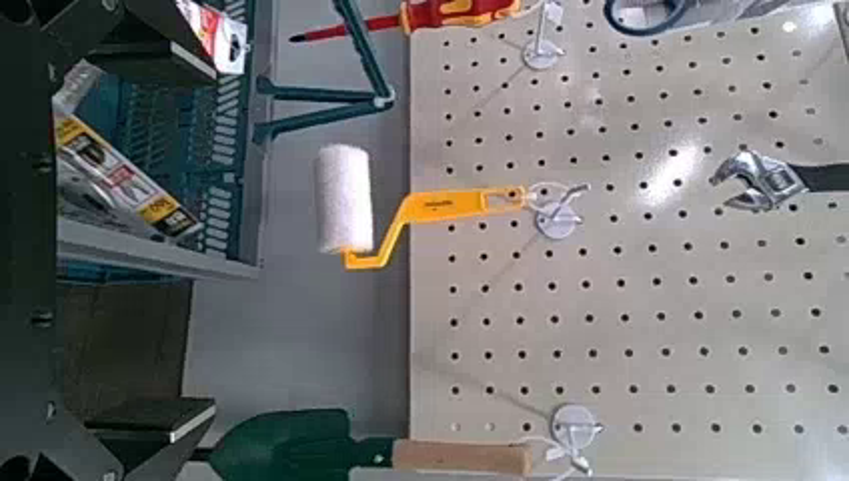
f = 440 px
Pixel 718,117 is 3.5 centimeters above the table.
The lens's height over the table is 42.8 centimeters.
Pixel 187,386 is 0.0 centimeters above the table.
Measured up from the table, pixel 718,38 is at 3.4 centimeters.
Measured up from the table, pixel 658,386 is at 3.9 centimeters.
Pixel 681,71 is 3.4 centimeters above the table.
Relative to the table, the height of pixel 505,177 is 3.7 centimeters.
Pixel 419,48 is 3.3 centimeters above the table.
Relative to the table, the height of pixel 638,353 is 3.9 centimeters.
